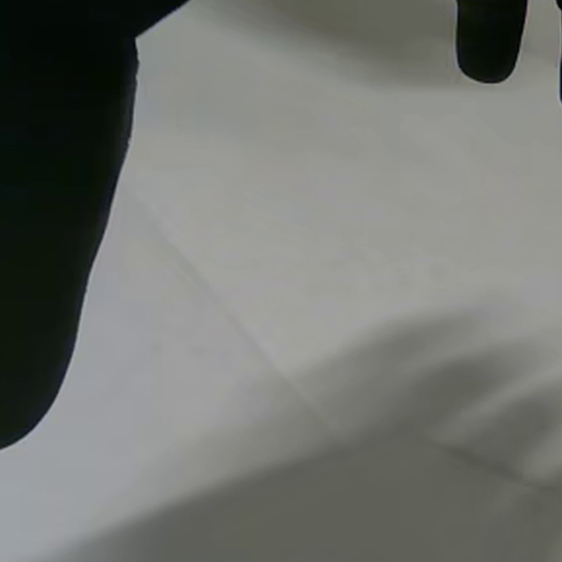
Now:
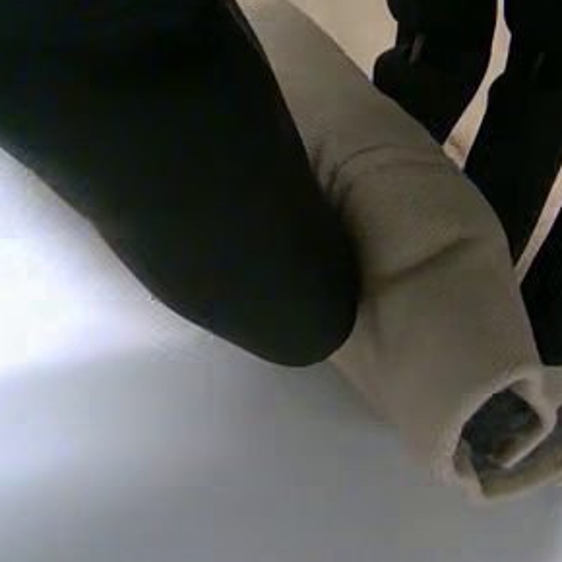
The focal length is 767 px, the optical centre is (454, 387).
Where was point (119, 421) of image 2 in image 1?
[177, 468]
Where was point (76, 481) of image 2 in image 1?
[153, 516]
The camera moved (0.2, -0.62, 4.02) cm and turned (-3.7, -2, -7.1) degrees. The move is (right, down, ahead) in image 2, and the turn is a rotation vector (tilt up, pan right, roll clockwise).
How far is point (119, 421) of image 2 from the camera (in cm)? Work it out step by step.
Same point in image 1: (177, 468)
Lens distortion: small
Corrected for the turn = (177, 468) rotated by (3.7, 2, 7.1) degrees = (203, 385)
Disparity in x = 203 - 119 = 84 px
Pixels from centre = 203 - 454 = -251 px
Depth = (focal length * move right - pixels from centre * move ahead) / disparity = (767 * 0.2 - (-251) * 4.02) / 84 = (153.4 - (-1009.02)) / 84 = 1162.42 / 84 = 13.8 cm
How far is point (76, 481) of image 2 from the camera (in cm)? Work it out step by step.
Same point in image 1: (153, 516)
Lens distortion: small
Corrected for the turn = (153, 516) rotated by (3.7, 2, 7.1) degrees = (175, 429)
Disparity in x = 175 - 76 = 99 px
Pixels from centre = 175 - 454 = -279 px
Depth = (focal length * move right - pixels from centre * move ahead) / disparity = (767 * 0.2 - (-279) * 4.02) / 99 = (153.4 - (-1121.58)) / 99 = 1274.98 / 99 = 12.9 cm
